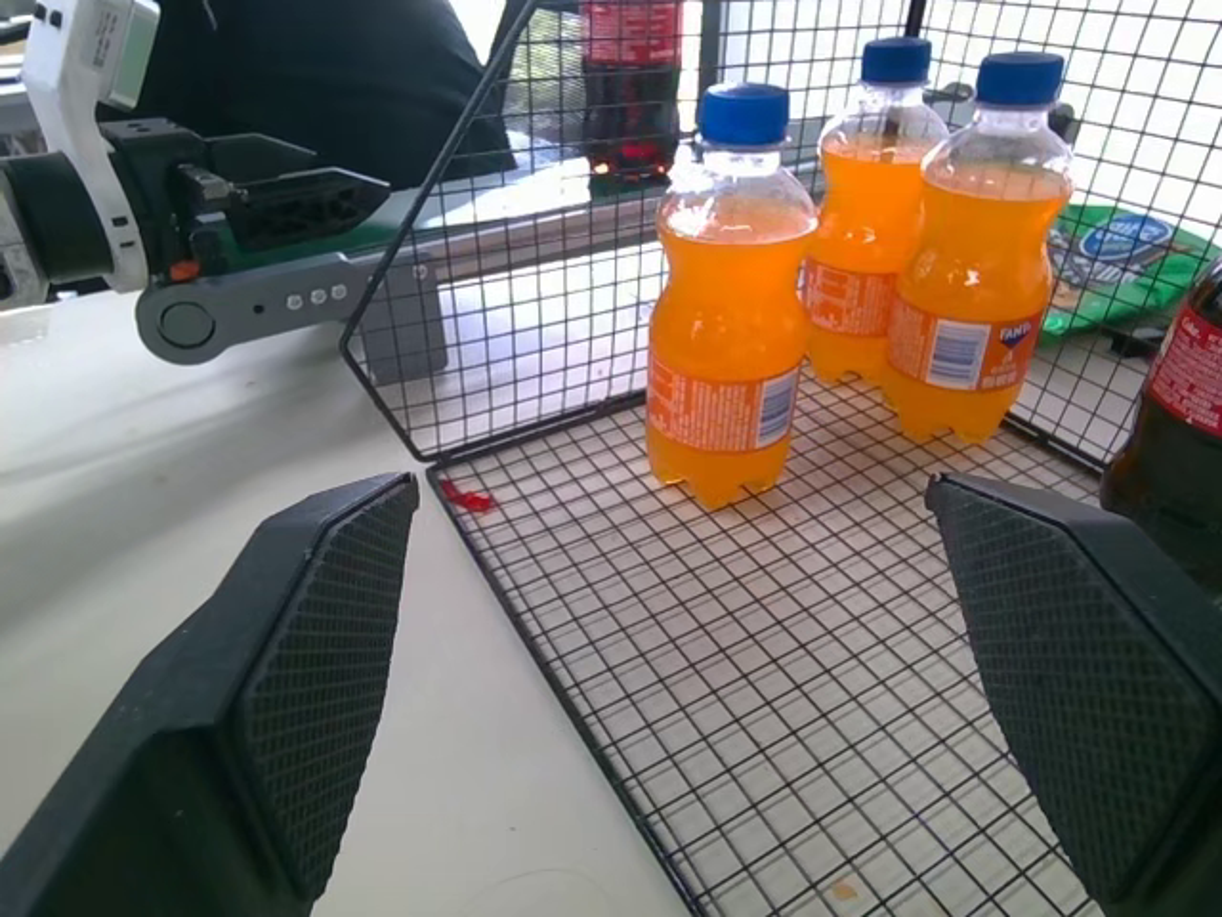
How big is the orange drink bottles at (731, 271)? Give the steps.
Real span ≈ 16.2 cm
Endpoints: (717, 506), (744, 84)
Span in pixels = √((744 - 717)² + (506 - 84)²) = 423 px
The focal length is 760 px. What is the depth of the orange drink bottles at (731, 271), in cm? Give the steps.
Depth = focal length × real span / span in pixels = 760 × 16.2 / 423 = 29.1 cm
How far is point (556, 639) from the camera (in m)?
0.27
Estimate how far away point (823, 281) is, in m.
0.38
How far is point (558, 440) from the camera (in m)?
0.38
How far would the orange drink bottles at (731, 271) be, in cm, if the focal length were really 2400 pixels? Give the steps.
Depth = focal length × real span / span in pixels = 2400 × 16.2 / 423 = 91.9 cm
